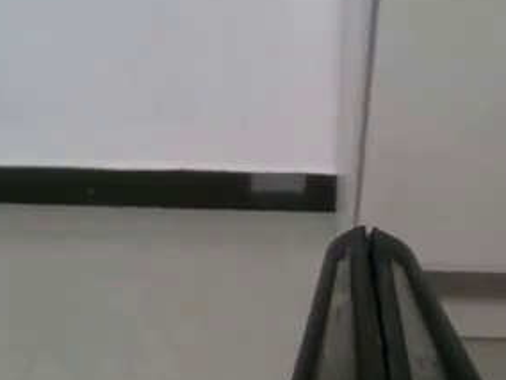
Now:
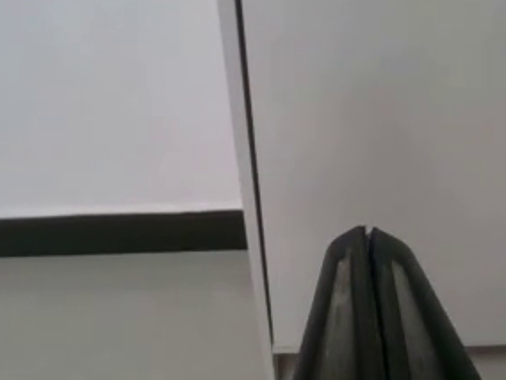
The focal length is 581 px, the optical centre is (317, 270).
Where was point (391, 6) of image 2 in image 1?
out of view
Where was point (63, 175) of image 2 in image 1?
[175, 134]
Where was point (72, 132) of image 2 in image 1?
[189, 96]
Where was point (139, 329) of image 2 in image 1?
[229, 266]
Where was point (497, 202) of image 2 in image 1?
out of view
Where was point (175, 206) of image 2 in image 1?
[263, 166]
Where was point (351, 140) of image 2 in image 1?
[448, 78]
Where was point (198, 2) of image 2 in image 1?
out of view
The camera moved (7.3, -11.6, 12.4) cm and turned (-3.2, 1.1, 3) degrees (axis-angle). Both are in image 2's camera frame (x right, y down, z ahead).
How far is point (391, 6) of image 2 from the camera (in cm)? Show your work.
In image 1: out of view, so can't triangulate
Estimated depth ≈ 30.2 cm
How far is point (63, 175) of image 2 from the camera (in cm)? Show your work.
In image 1: (175, 134)
Lens distortion: small
With the camera's turn undone = (175, 134) rotated by (3.2, -1.1, -3) degrees = (153, 107)
Parallax in x = 153 - 63 = 90 px
Pixels from centre = 153 - 317 = -164 px
Depth = (focal length × move right - pixels from centre × move ahead) / parallax = (581 × 7.3 - (-164) × 12.4) / 90 = (4241.3 - (-2033.6)) / 90 = 6274.9 / 90 = 69.7 cm
